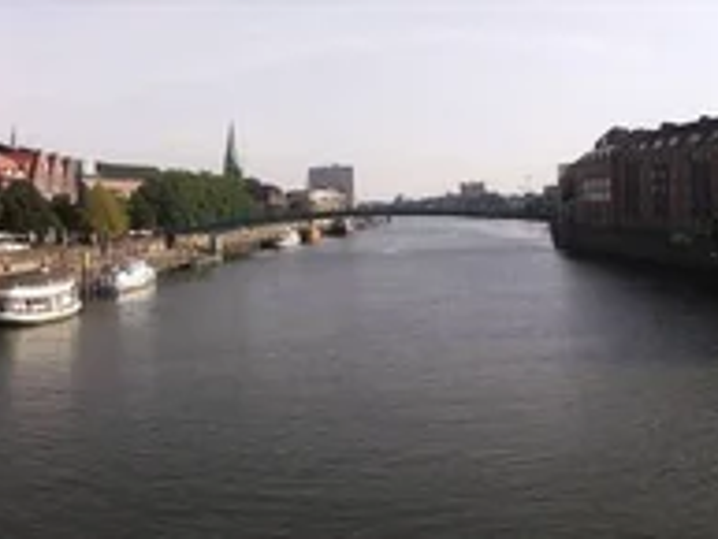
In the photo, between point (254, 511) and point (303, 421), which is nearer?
point (254, 511)

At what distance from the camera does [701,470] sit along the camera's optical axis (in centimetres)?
2519

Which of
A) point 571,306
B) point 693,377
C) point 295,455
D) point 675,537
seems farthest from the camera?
point 571,306

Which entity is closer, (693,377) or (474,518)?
(474,518)

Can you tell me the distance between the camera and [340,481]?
25.0 m

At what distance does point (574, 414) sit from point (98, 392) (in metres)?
12.3

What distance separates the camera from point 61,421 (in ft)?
105

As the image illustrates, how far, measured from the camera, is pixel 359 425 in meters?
30.2

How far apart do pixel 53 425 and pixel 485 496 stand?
11667 mm

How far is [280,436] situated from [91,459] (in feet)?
12.8

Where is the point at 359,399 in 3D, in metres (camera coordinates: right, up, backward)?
(0.02, -3.04, -33.87)

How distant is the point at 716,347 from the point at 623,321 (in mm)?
9865

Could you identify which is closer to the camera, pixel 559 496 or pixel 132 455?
pixel 559 496

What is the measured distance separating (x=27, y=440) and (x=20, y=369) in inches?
487

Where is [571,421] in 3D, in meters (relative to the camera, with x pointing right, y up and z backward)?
(4.48, -3.22, -30.35)

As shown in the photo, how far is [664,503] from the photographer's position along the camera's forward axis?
22.8 metres

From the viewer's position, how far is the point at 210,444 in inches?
1130

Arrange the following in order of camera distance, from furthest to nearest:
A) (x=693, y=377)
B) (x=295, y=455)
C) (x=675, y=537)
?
(x=693, y=377) → (x=295, y=455) → (x=675, y=537)

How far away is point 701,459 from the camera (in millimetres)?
26134

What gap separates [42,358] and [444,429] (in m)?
18.9

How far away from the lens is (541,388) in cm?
3545

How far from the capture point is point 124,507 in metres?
23.6

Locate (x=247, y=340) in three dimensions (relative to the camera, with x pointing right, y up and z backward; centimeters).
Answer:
(-370, -237, -4883)
